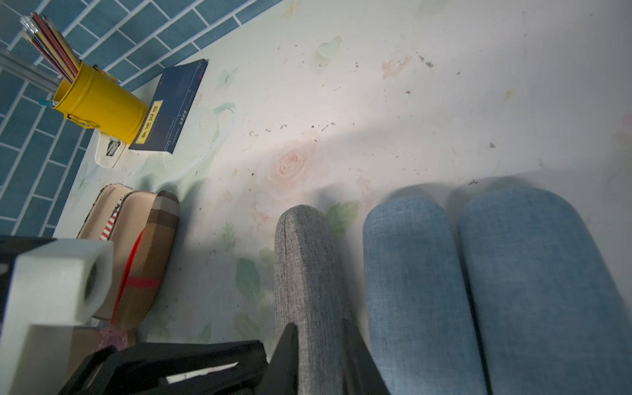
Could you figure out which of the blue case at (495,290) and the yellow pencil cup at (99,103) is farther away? the yellow pencil cup
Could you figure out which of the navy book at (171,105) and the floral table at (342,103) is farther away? the navy book
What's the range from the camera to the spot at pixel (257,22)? 40.6 cm
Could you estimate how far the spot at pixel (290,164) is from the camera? 26.8 cm
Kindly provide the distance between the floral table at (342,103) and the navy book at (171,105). 36.1 cm
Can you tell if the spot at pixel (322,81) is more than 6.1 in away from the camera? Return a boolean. true
